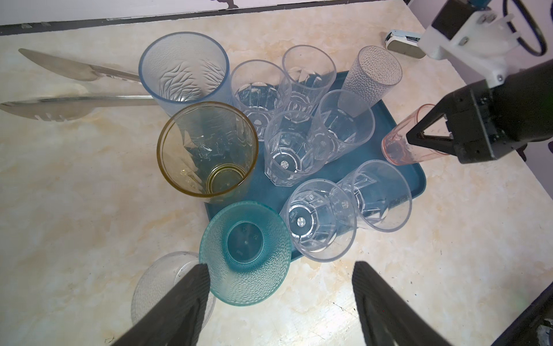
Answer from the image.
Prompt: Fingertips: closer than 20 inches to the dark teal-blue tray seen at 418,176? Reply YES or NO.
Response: YES.

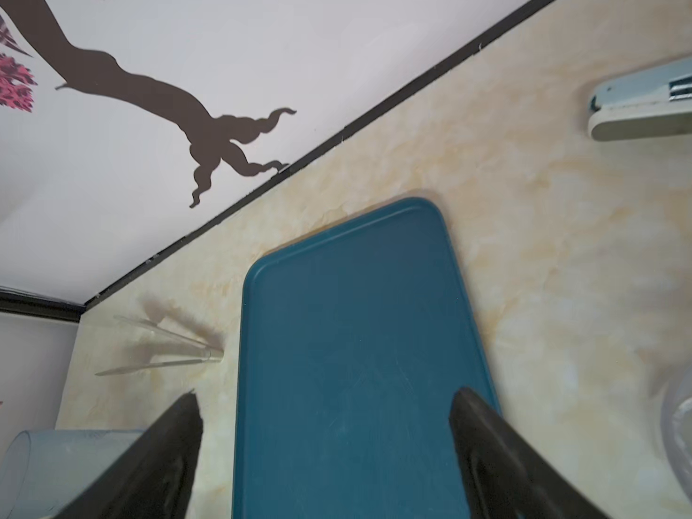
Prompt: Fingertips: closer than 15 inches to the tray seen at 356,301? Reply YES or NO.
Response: YES.

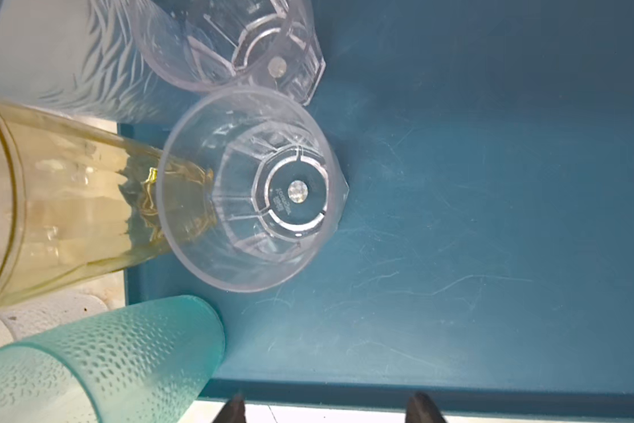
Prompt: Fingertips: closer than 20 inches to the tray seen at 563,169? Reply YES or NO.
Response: YES.

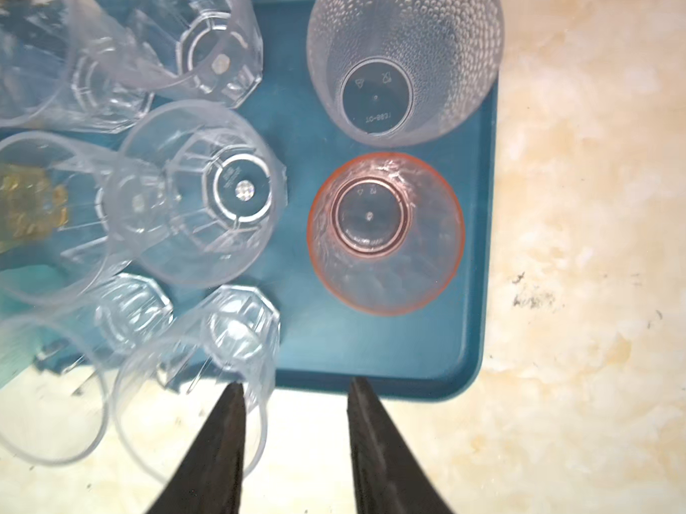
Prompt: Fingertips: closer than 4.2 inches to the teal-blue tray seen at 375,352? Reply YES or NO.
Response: NO.

